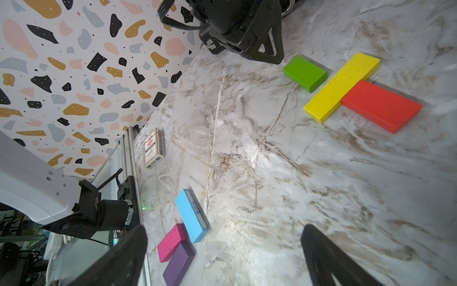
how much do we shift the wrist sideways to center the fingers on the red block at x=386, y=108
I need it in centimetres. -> Right by 16.8 centimetres
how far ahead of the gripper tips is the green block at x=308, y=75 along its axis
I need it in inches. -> Approx. 7.3 inches
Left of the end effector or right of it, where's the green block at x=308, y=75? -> Right
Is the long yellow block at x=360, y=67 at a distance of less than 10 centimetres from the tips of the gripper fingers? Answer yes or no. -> No
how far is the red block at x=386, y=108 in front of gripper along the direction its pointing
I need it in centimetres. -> Approx. 10.3 centimetres
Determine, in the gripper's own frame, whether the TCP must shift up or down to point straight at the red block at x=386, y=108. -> Up
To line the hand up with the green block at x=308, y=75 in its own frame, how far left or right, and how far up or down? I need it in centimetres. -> Right by 11.9 centimetres; up by 6.4 centimetres
